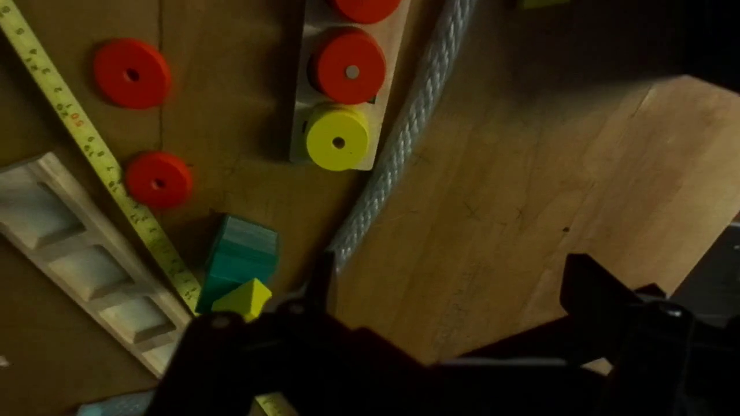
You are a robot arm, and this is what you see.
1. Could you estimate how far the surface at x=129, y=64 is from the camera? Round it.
9 inches
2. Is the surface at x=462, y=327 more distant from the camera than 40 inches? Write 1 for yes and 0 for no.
0
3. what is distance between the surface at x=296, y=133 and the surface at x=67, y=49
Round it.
5 inches
